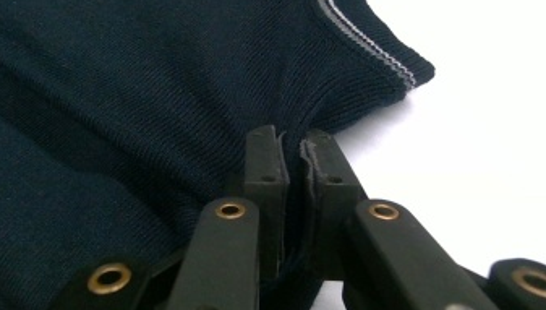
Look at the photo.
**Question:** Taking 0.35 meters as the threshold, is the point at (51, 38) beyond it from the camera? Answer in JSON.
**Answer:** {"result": false}

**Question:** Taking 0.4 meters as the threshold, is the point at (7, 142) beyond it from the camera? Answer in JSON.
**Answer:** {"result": false}

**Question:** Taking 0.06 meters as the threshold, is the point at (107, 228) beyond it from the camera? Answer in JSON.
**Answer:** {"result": true}

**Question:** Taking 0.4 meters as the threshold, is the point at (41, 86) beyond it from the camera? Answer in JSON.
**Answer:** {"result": false}

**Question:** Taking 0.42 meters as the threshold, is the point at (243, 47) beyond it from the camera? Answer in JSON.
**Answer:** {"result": false}

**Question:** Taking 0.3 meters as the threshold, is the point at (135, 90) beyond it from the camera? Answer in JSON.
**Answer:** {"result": false}

